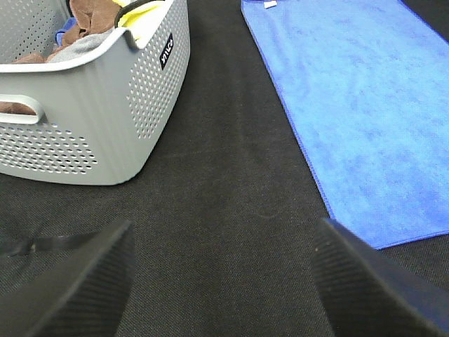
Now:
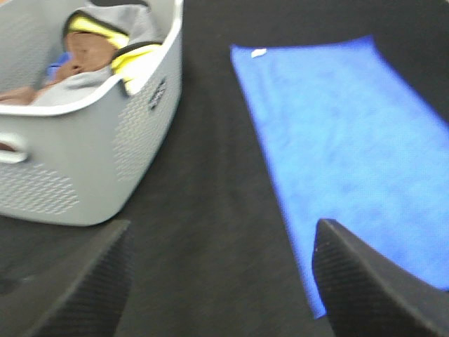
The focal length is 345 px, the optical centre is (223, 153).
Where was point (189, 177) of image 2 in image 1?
[207, 135]
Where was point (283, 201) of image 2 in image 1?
[304, 151]
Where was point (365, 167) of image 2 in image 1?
[389, 112]
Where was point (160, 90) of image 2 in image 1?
[168, 46]
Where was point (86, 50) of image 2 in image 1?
[91, 13]
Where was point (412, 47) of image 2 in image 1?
out of view
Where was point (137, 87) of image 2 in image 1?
[145, 42]
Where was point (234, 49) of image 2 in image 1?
[244, 2]
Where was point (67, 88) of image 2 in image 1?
[75, 51]
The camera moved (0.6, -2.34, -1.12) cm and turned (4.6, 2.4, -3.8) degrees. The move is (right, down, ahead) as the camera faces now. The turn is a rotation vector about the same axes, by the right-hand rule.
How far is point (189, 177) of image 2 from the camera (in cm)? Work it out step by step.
Same point in image 1: (207, 135)
Lens distortion: small
Without the rotation = (207, 135) rotated by (-4.6, -2.4, 3.8) degrees = (193, 161)
Parallax in y = 161 - 177 = -16 px
Pixels from centre = 161 - 153 = 8 px
Depth = (focal length × move down - pixels from centre × move ahead) / parallax = (345 × (-2.34) - 8 × (-1.12)) / (-16) = (-807.3 - (-8.96)) / (-16) = -798.34 / (-16) = 49.9 cm
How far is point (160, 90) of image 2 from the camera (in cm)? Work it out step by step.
Same point in image 1: (168, 46)
Lens distortion: small
Without the rotation = (168, 46) rotated by (-4.6, -2.4, 3.8) degrees = (161, 71)
Parallax in y = 71 - 90 = -19 px
Pixels from centre = 71 - 153 = -82 px
Depth = (focal length × move down - pixels from centre × move ahead) / parallax = (345 × (-2.34) - (-82) × (-1.12)) / (-19) = (-807.3 - 91.84) / (-19) = -899.14 / (-19) = 47.3 cm
